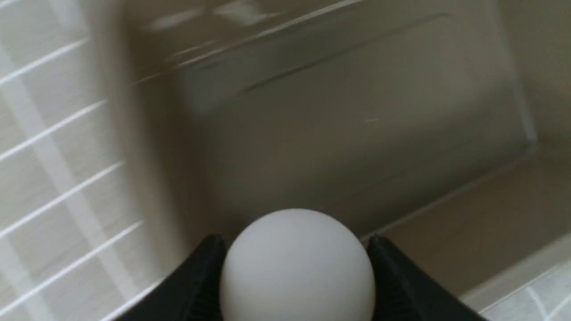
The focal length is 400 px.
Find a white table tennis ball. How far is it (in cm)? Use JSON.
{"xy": [298, 277], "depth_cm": 9.1}
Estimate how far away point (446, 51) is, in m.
0.311
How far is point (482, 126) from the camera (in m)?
0.317
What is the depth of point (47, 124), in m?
0.253
